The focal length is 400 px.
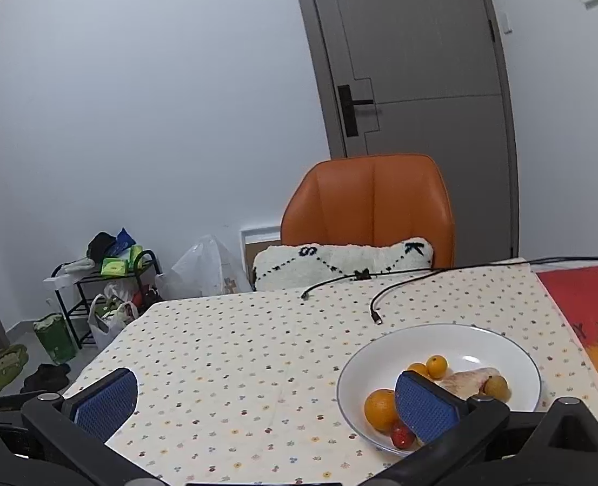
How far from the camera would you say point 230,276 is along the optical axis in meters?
1.835

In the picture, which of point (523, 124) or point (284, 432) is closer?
point (284, 432)

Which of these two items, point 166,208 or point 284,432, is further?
point 166,208

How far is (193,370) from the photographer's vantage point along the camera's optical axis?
0.514 m

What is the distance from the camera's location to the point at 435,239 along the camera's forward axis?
901mm

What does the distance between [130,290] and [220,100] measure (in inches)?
41.37

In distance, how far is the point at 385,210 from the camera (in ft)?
3.396

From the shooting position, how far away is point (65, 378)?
1.756m

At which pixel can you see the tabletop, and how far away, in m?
(253, 351), 0.539 m

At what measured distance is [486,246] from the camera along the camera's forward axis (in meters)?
1.846

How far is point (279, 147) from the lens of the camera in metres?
1.835

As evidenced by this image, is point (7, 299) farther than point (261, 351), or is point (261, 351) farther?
point (7, 299)

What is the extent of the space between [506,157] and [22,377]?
2.830m

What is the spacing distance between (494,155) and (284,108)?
0.993 meters

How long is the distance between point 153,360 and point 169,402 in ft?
0.383

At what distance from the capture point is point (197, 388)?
1.545 ft

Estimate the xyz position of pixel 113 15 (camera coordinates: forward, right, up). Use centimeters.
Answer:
(168.3, -91.6, 119.8)

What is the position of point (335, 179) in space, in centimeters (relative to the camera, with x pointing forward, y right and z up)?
(109.0, 10.0, 17.4)
